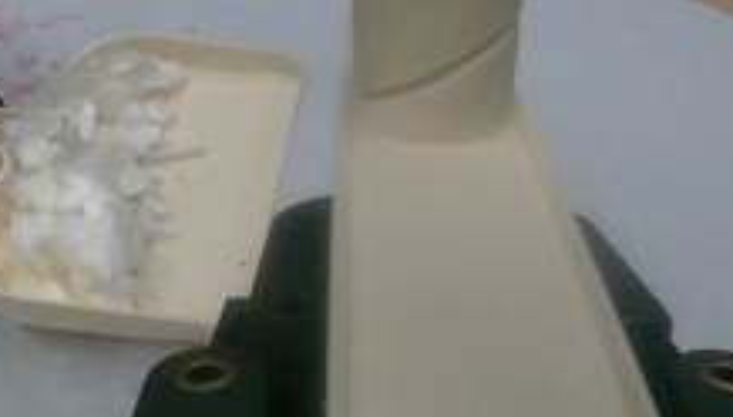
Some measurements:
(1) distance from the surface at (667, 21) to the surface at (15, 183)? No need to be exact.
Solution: Estimated: 34 cm.
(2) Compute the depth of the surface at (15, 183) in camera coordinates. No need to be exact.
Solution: Estimated at 28 cm.
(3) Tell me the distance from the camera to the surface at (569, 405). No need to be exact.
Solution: Around 7 cm.
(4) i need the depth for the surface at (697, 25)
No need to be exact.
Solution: That's 41 cm.
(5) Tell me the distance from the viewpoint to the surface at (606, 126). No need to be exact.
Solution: I'd estimate 34 cm.
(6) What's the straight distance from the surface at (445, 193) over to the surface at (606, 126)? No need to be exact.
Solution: Best guess: 27 cm.
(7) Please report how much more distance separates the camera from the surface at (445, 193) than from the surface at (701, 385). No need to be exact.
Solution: 3 cm, approximately.
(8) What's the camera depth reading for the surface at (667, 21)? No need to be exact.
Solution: Somewhere near 41 cm.
